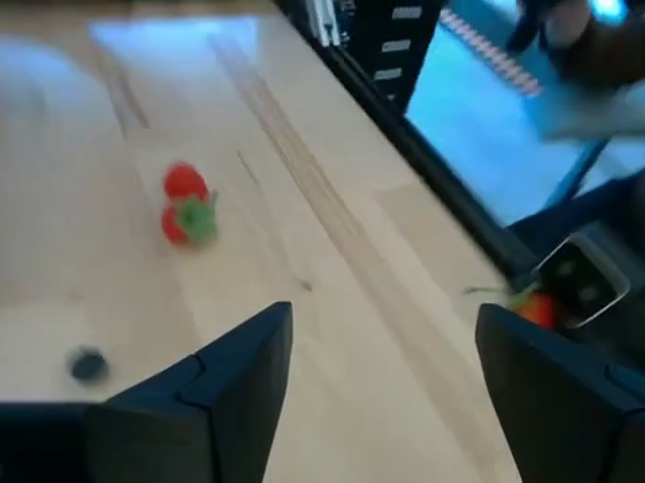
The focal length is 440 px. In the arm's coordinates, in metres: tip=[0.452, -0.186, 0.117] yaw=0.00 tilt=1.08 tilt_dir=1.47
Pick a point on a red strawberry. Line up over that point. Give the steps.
Red strawberry: at (184, 180)
Going straight down, the gripper lands at: (320, 458)
Error right in the picture ≈ -0.092 m
Error up in the picture ≈ 0.142 m
Picture right, in the arm's axes = (cos(yaw), sin(yaw)) = (cos(0.00), sin(0.00)) = (1.000, 0.000)
Picture up, in the arm's axes = (-sin(yaw), cos(yaw)) = (0.000, 1.000)
Move = error right × picture right + error up × picture up = -0.092 × (1.000, 0.000) + 0.142 × (0.000, 1.000) = (-0.092, 0.142) m
New position = tip + move = (0.452, -0.186) + (-0.092, 0.142) = (0.360, -0.044) m
Distance to move = √((-0.092)² + 0.142²) = 0.169 m
Lined up to begin with (within 0.02 m)? 0.169 ≥ 0.02, so no
